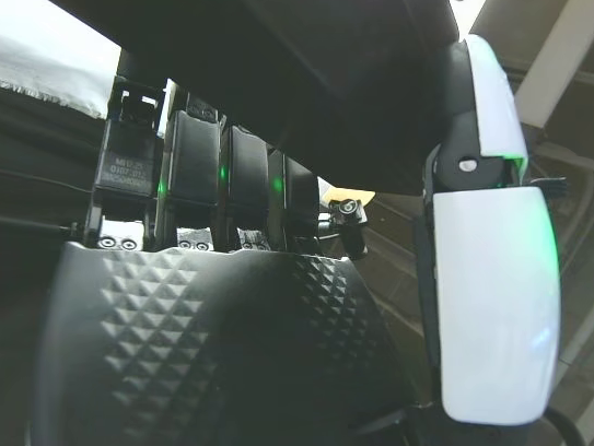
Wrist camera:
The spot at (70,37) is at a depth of 37 centimetres.
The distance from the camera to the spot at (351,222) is 44 centimetres.
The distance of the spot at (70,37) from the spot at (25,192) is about 33 centimetres.
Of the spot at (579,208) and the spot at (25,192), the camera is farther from the spot at (579,208).
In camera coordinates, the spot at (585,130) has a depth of 191 centimetres.
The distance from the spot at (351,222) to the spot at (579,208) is 213 centimetres.
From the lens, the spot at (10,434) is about 42 centimetres away.
